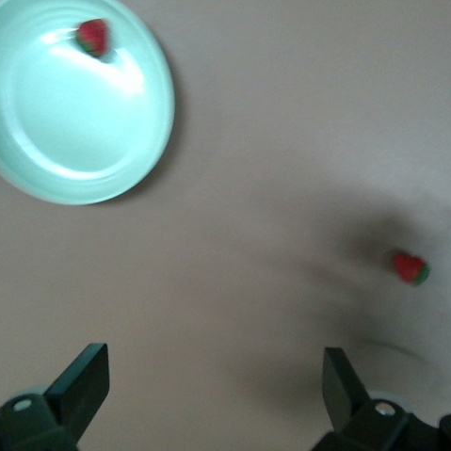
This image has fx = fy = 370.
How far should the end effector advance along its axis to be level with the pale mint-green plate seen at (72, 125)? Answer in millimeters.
218 millimeters
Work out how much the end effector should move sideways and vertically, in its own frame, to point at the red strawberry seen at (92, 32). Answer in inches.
4.8 inches to the left; 8.9 inches up
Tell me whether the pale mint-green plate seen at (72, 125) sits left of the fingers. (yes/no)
Yes
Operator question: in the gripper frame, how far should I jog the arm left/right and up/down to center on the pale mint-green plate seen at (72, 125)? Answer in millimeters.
160 millimeters to the left; 149 millimeters up
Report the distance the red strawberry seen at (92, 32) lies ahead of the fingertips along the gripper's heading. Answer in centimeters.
18.3 centimeters
